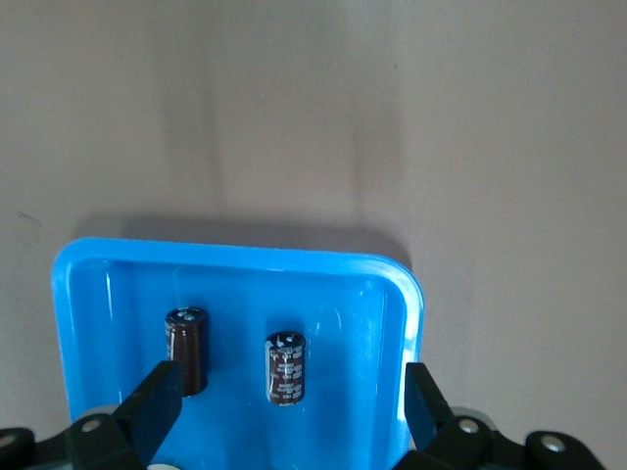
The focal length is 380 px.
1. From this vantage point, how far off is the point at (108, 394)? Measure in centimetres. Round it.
31
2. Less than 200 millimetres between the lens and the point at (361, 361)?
No
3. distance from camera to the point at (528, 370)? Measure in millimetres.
284
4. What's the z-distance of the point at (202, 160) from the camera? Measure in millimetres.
272
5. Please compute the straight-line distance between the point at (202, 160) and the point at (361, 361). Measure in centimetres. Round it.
19
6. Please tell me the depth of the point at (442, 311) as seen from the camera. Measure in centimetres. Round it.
28
